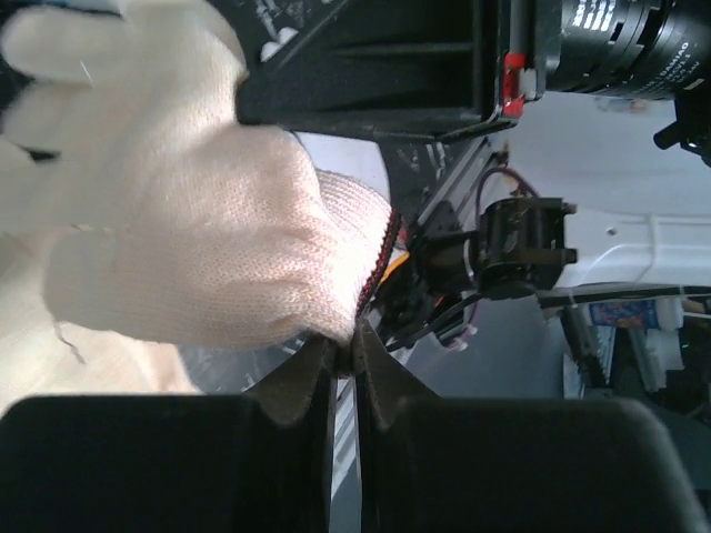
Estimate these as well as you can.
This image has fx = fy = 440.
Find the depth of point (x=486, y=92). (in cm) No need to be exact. 14 cm
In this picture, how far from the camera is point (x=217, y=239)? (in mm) 113 mm
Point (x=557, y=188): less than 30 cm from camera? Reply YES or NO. NO
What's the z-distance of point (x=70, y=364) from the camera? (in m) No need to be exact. 0.21 m
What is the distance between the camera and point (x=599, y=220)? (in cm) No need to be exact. 37 cm
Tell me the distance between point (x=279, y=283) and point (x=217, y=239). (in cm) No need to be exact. 2 cm
